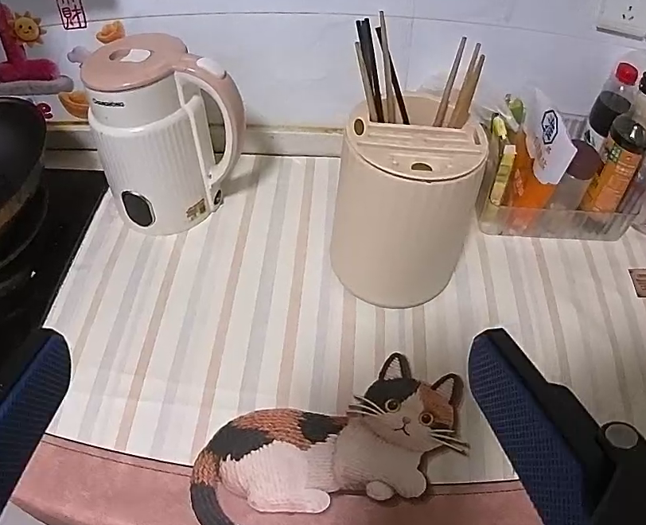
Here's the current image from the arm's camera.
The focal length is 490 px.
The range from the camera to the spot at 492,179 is 57.3 centimeters.
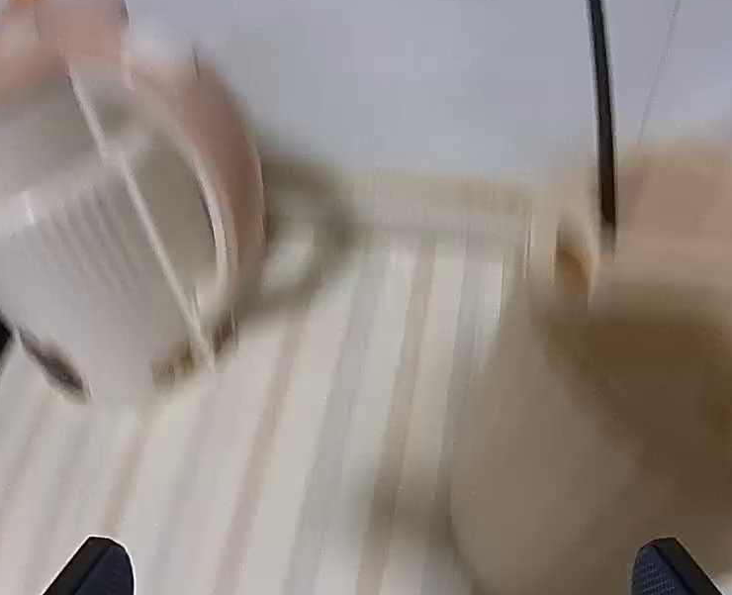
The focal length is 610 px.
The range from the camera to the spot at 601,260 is 16.9 centimeters.
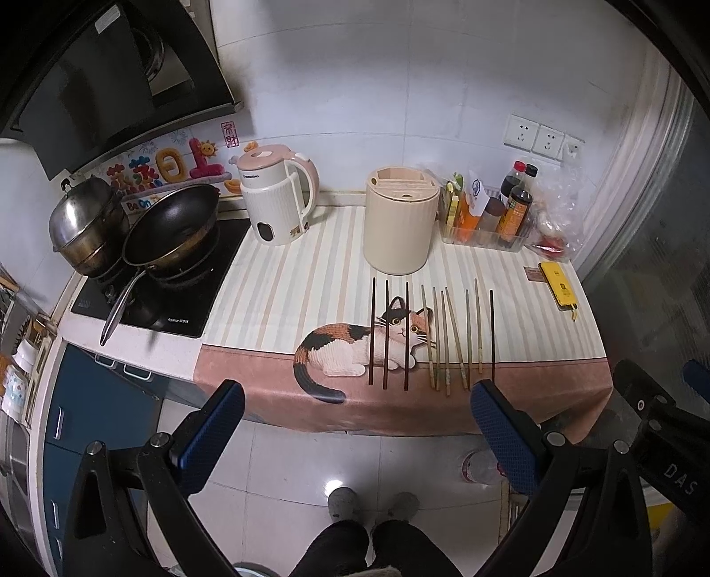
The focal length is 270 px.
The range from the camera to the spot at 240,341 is 49.9 centimeters.
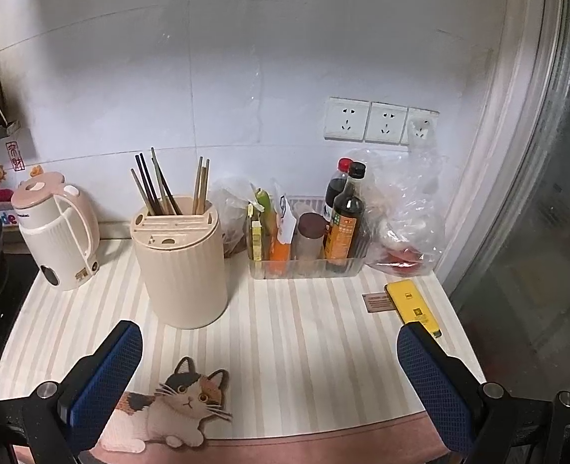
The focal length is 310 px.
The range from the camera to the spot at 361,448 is 36.8 centimeters.
